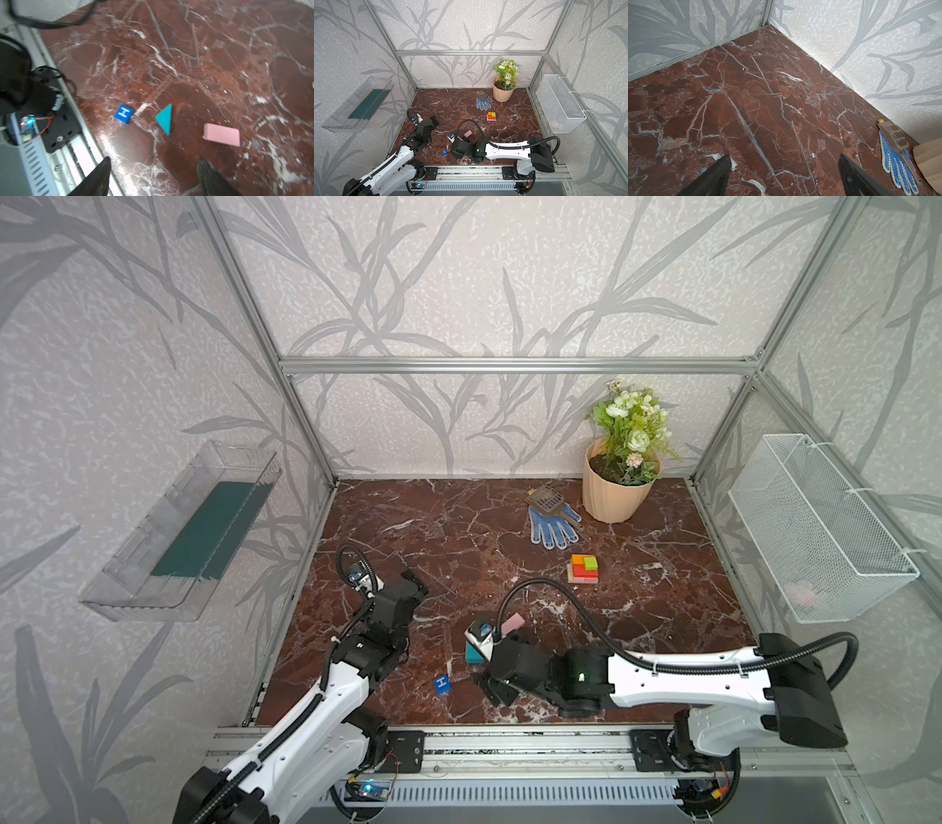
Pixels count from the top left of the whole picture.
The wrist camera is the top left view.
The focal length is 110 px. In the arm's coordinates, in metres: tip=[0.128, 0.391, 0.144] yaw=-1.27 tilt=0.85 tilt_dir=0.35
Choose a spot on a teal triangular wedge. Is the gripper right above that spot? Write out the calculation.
Teal triangular wedge: at (164, 118)
Going straight down, the gripper lands at: (155, 153)
Gap right in the picture ≈ 0.019 m
Gap up in the picture ≈ 0.058 m
Picture right, in the arm's axes = (cos(yaw), sin(yaw)) = (cos(-1.27), sin(-1.27)) = (0.296, -0.955)
Picture up, in the arm's axes = (-sin(yaw), cos(yaw)) = (0.955, 0.296)
Move = gap right × picture right + gap up × picture up = 0.019 × (0.296, -0.955) + 0.058 × (0.955, 0.296) = (0.061, -0.001) m
Goal = tip + move = (0.128, 0.391) + (0.061, -0.001) = (0.189, 0.390) m
Distance to move = √(0.061² + (-0.001)²) = 0.061 m
Lined up (within 0.02 m)? 0.061 ≥ 0.02, so no
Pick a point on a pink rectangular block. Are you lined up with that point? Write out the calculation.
Pink rectangular block: at (221, 134)
Going straight down, the gripper lands at: (155, 153)
Gap right in the picture ≈ 0.130 m
Gap up in the picture ≈ 0.032 m
Picture right, in the arm's axes = (cos(yaw), sin(yaw)) = (cos(-1.27), sin(-1.27)) = (0.296, -0.955)
Picture up, in the arm's axes = (-sin(yaw), cos(yaw)) = (0.955, 0.296)
Move = gap right × picture right + gap up × picture up = 0.130 × (0.296, -0.955) + 0.032 × (0.955, 0.296) = (0.069, -0.115) m
Goal = tip + move = (0.128, 0.391) + (0.069, -0.115) = (0.197, 0.276) m
Distance to move = √(0.069² + (-0.115)²) = 0.134 m
Lined up (within 0.02 m)? 0.134 ≥ 0.02, so no
